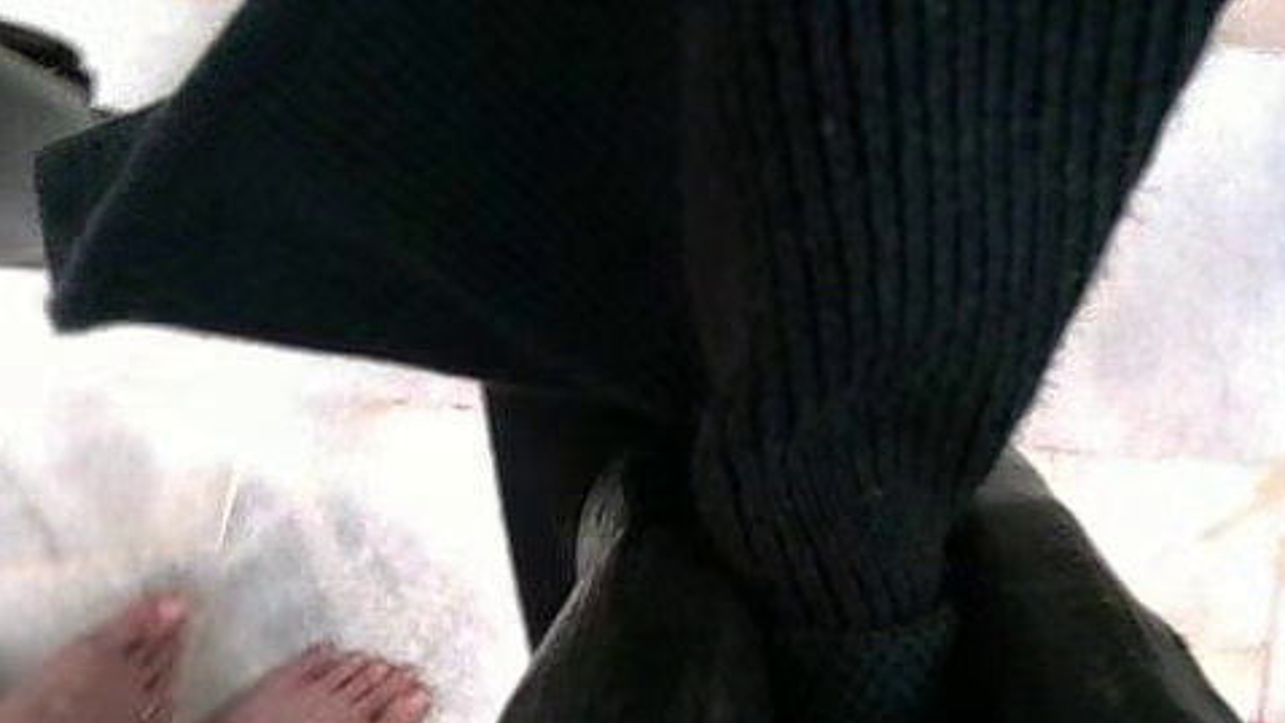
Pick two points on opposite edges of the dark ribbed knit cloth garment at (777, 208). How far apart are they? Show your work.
Physical size ≈ 5.4 cm
Edges: (245, 8), (1065, 317)
Size in the image = √((1065 - 245)² + (317 - 8)²) = 876 px
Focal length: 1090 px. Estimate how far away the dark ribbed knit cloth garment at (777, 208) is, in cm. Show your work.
Depth = focal length · physical size / size in the image = 1090 · 5.4 / 876 = 6.7 cm
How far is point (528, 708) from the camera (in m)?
0.06
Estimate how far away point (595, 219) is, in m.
0.07
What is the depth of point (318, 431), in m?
0.71
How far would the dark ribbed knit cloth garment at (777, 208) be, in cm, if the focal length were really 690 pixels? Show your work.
Depth = focal length · physical size / size in the image = 690 · 5.4 / 876 = 4.3 cm
